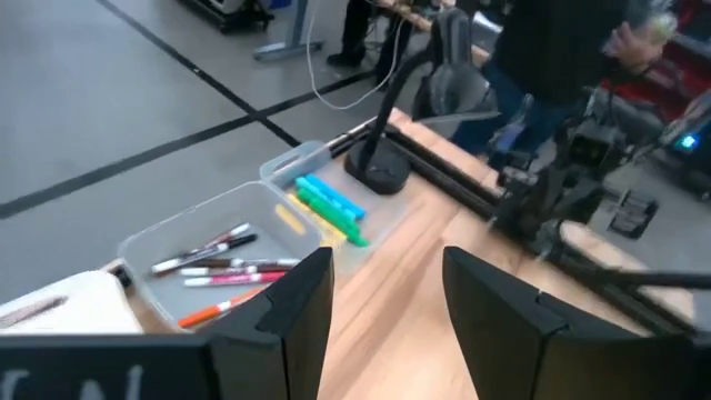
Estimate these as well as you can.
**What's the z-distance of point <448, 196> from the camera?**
726 mm

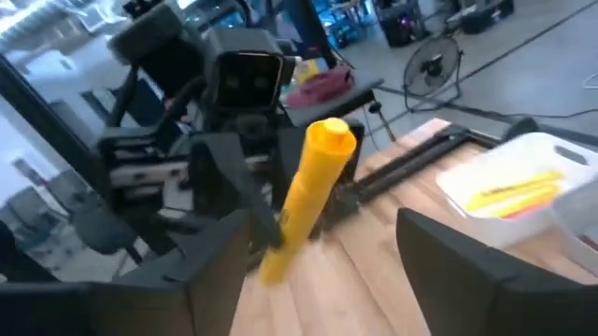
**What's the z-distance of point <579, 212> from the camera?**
412 mm

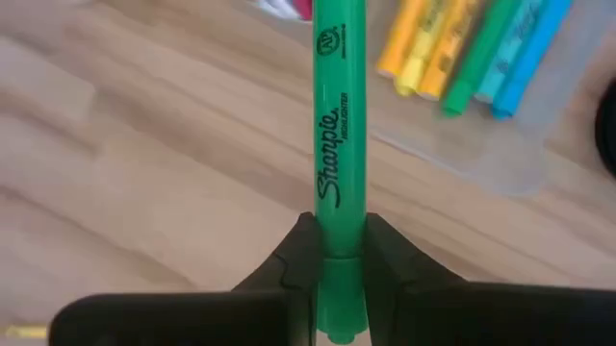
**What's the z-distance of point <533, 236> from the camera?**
263 mm

